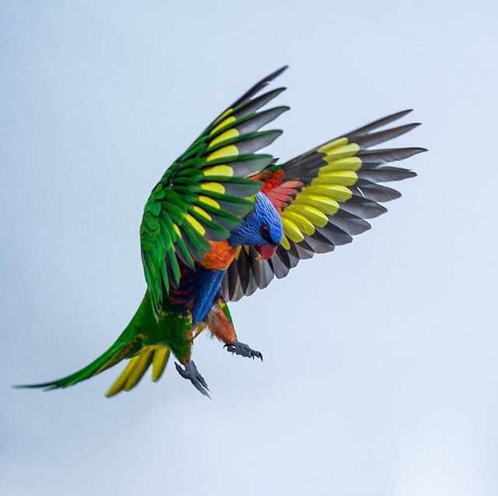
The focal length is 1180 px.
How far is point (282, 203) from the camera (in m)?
1.01
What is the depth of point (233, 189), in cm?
81.3
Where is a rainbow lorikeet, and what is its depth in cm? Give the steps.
Location: (242, 229)
Endpoints: (46, 388), (410, 110)
Span in the image = sqrt((410 - 46)^2 + (388 - 110)^2) = 458 px
Real span: about 36.0 cm
Depth = focal length * real span / span in the image = 1180 * 36.0 / 458 = 92.8 cm
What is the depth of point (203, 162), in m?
0.83
